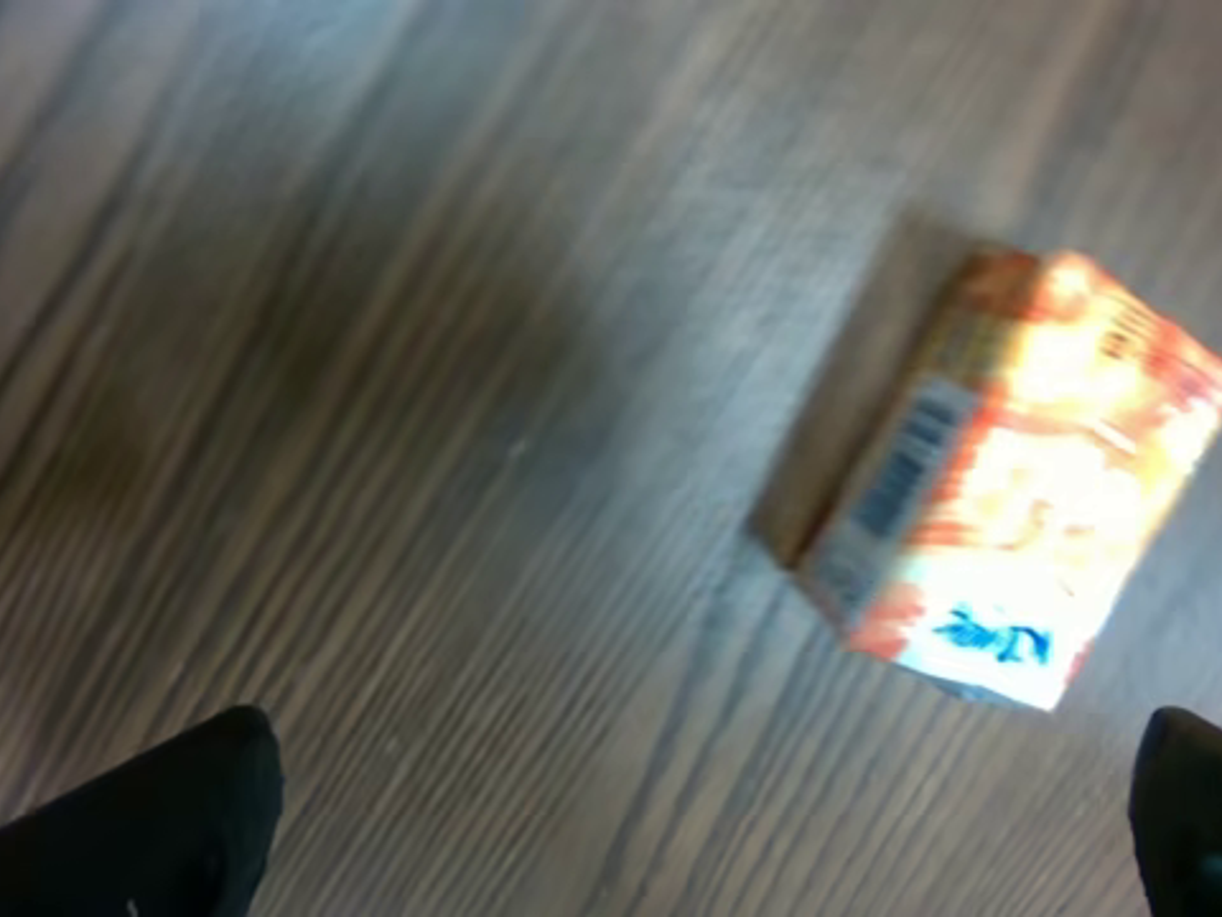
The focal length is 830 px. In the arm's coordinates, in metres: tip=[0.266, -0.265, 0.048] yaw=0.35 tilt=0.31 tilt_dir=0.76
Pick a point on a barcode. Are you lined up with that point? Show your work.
Barcode: pixel (917, 457)
Where the gripper would land: (594, 547)
Gap right in the image ~ 0.053 m
Gap up in the image ~ 0.018 m
Image right, in the arm's axes = (cos(yaw), sin(yaw)) = (cos(0.35), sin(0.35)) = (0.939, 0.343)
Image up, in the arm's axes = (-sin(yaw), cos(yaw)) = (-0.343, 0.939)
Move = gap right * image right + gap up * image up = 0.053 * (0.939, 0.343) + 0.018 * (-0.343, 0.939) = (0.044, 0.035) m
Target = tip + move = (0.266, -0.265) + (0.044, 0.035) = (0.310, -0.230) m
Length of the move = sqrt(0.044**2 + 0.035**2) = 0.056 m
Lined up (within 0.02 m)? 0.056 >= 0.02, so no
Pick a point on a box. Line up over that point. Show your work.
Box: pixel (1062, 398)
Where the gripper would land: (594, 547)
Gap right in the image ~ 0.071 m
Gap up in the image ~ 0.029 m
Image right, in the arm's axes = (cos(yaw), sin(yaw)) = (cos(0.35), sin(0.35)) = (0.939, 0.343)
Image up, in the arm's axes = (-sin(yaw), cos(yaw)) = (-0.343, 0.939)
Move = gap right * image right + gap up * image up = 0.071 * (0.939, 0.343) + 0.029 * (-0.343, 0.939) = (0.057, 0.052) m
Target = tip + move = (0.266, -0.265) + (0.057, 0.052) = (0.323, -0.213) m
Length of the move = sqrt(0.057**2 + 0.052**2) = 0.077 m
Lined up to begin with (within 0.02 m)? 0.077 >= 0.02, so no
